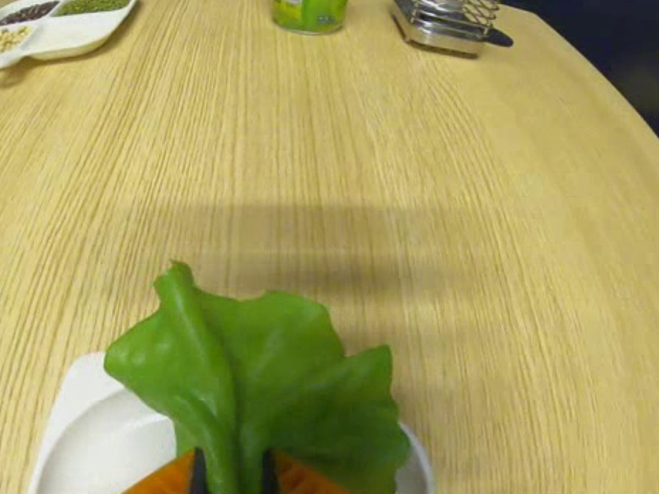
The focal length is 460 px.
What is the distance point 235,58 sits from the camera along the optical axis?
0.299m

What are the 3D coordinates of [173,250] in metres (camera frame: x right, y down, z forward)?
(-0.067, 0.001, 0.193)

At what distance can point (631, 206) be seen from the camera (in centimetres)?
27.7

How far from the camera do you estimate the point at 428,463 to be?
0.149 meters

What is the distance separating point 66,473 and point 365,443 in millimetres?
106

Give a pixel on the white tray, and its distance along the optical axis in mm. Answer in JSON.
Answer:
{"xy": [90, 450], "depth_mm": 133}

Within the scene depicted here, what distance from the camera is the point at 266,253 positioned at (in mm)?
200

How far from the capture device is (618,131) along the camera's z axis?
13.40 inches

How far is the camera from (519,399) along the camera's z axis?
0.176 meters

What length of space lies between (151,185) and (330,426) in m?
0.153

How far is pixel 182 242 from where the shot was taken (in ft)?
0.643

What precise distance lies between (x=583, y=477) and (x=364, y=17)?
16.32 inches

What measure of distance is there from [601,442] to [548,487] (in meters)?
0.039

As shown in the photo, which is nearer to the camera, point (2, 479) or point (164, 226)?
point (2, 479)

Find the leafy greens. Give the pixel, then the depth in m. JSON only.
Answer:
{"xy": [253, 389], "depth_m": 0.143}

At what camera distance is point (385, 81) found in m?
0.305

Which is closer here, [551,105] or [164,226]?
[164,226]

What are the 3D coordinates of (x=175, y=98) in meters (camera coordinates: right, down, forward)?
(-0.090, -0.106, 0.261)

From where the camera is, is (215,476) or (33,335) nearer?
(215,476)
